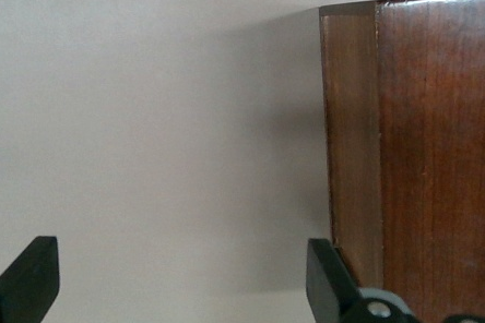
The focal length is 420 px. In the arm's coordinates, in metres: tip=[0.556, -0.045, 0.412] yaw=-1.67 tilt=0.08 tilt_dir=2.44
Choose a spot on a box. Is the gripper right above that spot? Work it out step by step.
Box: at (446, 162)
Going straight down, the gripper lands at: (215, 99)
Offset right in the picture ≈ 0.207 m
Offset up in the picture ≈ -0.025 m
Picture right, in the arm's axes = (cos(yaw), sin(yaw)) = (cos(-1.67), sin(-1.67)) = (-0.099, -0.995)
Picture up, in the arm's axes = (-sin(yaw), cos(yaw)) = (0.995, -0.099)
Move = offset right * picture right + offset up * picture up = 0.207 * (-0.099, -0.995) + (-0.025) * (0.995, -0.099) = (-0.045, -0.203) m
Target = tip + move = (0.556, -0.045) + (-0.045, -0.203) = (0.511, -0.248) m
Length of the move = sqrt((-0.045)^2 + (-0.203)^2) = 0.208 m
Lined up (within 0.02 m)? 0.208 >= 0.02, so no
